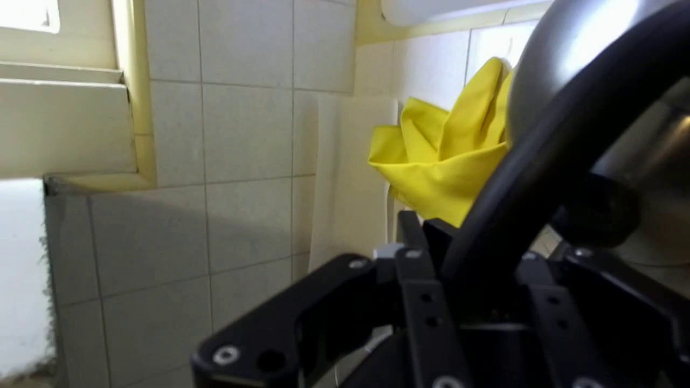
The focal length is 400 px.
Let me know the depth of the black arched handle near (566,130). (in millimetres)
91 millimetres
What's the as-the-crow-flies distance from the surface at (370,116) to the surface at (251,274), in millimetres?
251 millimetres
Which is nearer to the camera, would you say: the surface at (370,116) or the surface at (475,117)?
the surface at (475,117)
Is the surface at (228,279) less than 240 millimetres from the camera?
nope
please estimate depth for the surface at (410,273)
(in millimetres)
114 millimetres
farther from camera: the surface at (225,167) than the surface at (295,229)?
nope
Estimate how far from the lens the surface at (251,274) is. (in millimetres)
503 millimetres
